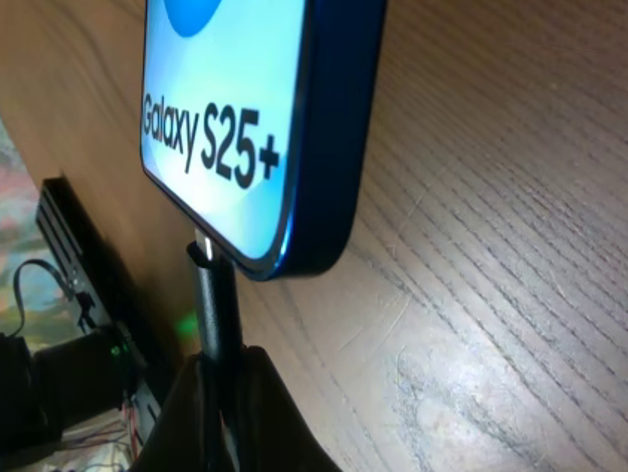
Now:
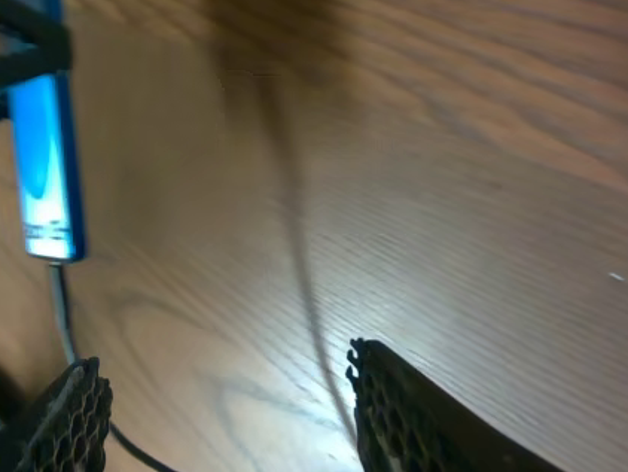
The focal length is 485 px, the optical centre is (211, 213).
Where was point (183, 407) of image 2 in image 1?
[345, 384]
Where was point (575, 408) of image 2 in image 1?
out of view
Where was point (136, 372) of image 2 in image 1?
[280, 313]
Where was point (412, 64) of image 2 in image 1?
out of view
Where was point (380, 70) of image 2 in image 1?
out of view
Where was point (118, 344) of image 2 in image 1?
hidden
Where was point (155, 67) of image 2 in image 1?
out of view
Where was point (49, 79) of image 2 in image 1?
out of view
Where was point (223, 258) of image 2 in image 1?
[486, 196]
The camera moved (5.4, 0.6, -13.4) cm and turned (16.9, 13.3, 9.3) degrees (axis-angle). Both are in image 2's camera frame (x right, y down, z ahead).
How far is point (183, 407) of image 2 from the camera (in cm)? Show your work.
In image 1: (345, 384)
Lens distortion: small
Without the rotation = (345, 384) rotated by (-16.9, -13.3, -9.3) degrees = (281, 537)
Shift in y = 537 - 407 = 130 px
Pixels from centre = 537 - 213 = 324 px
Depth = (focal length * move down - pixels from centre * move ahead) / shift = (485 * 0.6 - 324 * (-13.4)) / 130 = (291 - (-4341.6)) / 130 = 4632.6 / 130 = 35.6 cm
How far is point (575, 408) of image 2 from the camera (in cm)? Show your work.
In image 1: out of view, so can't triangulate
Depth by eye ≈ 22.0 cm
